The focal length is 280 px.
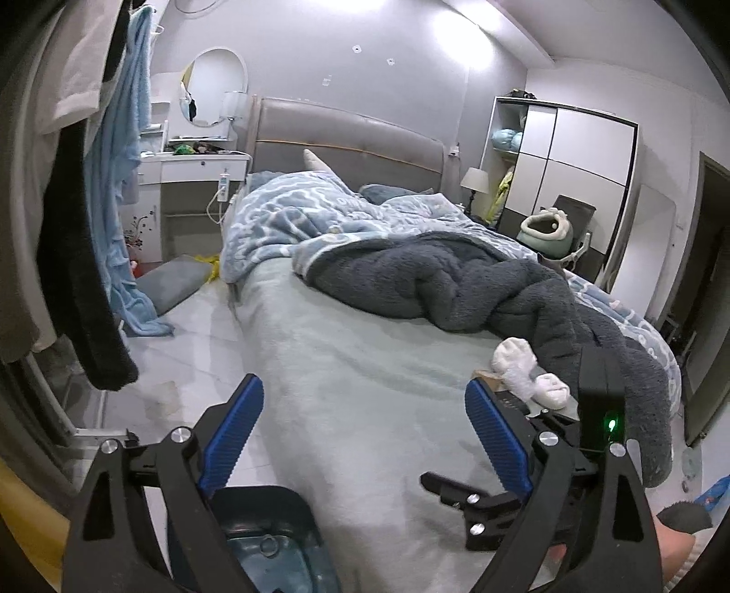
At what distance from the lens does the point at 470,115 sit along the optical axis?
81.21 inches

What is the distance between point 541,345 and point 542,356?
21mm

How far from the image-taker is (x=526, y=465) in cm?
6.2

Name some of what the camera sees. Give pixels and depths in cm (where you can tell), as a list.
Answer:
- white wardrobe [579, 168]: 155.3 cm
- fluffy light blue robe [107, 190]
- padded headboard [346, 141]: 160.9 cm
- pale tiled floor [196, 328]: 102.3 cm
- bedside lamp [474, 182]: 223.3 cm
- dark grey fleece blanket [456, 282]: 56.3 cm

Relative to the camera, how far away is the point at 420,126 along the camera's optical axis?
1.920 m

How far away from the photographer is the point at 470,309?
19.92 inches

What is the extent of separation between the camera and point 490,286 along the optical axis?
0.494 m

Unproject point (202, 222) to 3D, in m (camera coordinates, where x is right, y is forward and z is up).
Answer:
(-1.033, 1.542, 0.509)

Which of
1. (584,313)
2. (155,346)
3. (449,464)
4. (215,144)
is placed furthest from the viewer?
(215,144)

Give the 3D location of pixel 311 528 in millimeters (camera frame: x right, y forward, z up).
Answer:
(-78, 320, -345)

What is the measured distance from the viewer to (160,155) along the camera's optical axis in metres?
1.038

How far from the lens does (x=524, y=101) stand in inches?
71.28

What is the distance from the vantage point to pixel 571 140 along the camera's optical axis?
1544 mm

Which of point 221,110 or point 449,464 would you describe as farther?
point 221,110

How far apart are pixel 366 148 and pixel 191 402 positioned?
175.9 cm

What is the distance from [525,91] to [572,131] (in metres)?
1.128

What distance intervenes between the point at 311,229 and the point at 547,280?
58.8cm

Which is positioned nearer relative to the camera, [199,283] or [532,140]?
[199,283]
